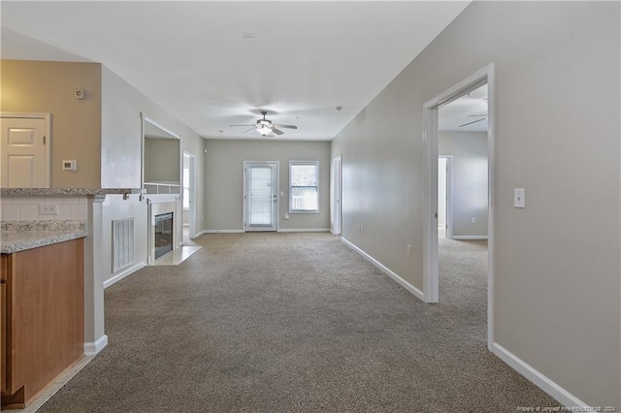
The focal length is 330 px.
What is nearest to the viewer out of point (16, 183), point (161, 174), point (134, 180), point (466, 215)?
point (16, 183)

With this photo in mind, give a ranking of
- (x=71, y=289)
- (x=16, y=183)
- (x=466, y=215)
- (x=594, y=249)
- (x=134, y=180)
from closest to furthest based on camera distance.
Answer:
(x=594, y=249) → (x=71, y=289) → (x=16, y=183) → (x=134, y=180) → (x=466, y=215)

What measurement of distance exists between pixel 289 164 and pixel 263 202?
50.0 inches

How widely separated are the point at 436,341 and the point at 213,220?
7.61 meters

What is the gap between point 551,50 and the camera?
1754mm

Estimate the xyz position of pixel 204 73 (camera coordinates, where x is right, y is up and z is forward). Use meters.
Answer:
(-1.28, 1.61, 4.03)

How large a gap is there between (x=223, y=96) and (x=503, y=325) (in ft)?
14.8

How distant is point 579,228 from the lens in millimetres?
1600

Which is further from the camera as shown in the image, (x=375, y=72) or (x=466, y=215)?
(x=466, y=215)

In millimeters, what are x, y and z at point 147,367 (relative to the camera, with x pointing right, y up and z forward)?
(-1016, -1004, 2078)

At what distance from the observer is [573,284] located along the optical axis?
1633 millimetres

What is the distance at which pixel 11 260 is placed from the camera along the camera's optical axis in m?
1.62

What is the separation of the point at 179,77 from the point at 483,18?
3.39m

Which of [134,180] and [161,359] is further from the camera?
[134,180]

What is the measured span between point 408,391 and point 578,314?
0.93 metres

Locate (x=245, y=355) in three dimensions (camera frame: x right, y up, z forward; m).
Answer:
(-0.43, -1.00, 2.24)

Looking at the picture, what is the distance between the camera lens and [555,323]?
1.75m

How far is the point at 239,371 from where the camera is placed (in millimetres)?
2033

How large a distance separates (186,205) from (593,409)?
31.1 feet

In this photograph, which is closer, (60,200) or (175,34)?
(60,200)

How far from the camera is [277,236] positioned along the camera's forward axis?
8.41m

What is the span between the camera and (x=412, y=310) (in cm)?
309

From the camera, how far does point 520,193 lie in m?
1.98
